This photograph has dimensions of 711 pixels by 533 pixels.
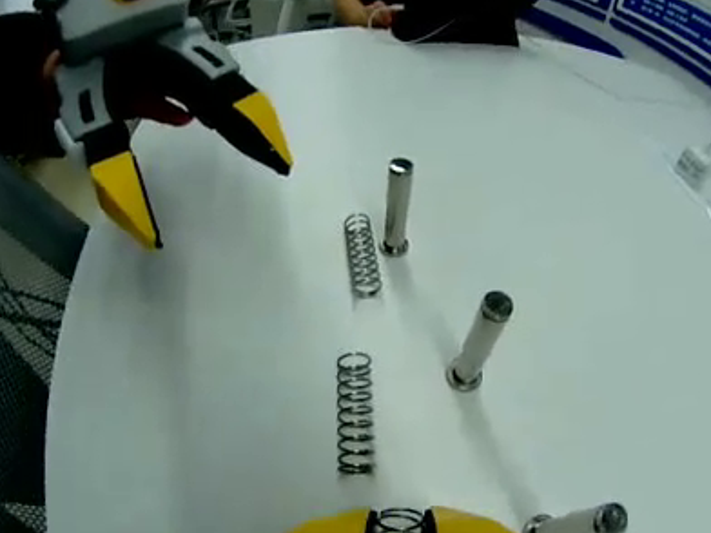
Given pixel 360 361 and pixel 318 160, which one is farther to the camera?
pixel 318 160

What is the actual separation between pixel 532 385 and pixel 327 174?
19.7 centimetres

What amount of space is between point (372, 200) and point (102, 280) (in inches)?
7.57

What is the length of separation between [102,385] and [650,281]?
347 millimetres

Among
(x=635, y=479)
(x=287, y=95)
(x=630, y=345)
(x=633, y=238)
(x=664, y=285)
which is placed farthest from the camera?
(x=287, y=95)

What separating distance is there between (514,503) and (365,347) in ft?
0.328

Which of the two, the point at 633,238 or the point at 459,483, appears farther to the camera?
the point at 633,238

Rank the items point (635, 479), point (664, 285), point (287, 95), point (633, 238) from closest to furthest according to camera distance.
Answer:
1. point (635, 479)
2. point (664, 285)
3. point (633, 238)
4. point (287, 95)

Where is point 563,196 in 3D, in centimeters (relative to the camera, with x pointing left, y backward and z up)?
(-15.7, -26.2, 6.0)

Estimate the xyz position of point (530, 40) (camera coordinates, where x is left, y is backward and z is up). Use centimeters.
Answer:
(-33.3, -63.1, 48.5)

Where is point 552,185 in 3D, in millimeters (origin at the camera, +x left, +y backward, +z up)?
(-152, -270, 69)

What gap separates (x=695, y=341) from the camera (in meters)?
0.172

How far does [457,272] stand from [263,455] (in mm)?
140

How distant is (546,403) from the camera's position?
15.6cm

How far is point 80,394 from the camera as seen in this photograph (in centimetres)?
16.5

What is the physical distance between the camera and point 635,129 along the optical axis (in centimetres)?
37.6

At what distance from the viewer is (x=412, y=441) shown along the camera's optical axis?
0.488 feet

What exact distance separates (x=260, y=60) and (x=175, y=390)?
0.483 metres

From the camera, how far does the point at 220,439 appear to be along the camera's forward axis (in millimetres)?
151

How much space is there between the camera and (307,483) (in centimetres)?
13.8

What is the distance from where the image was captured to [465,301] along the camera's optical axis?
0.197 m

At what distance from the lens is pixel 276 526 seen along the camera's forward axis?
126 millimetres
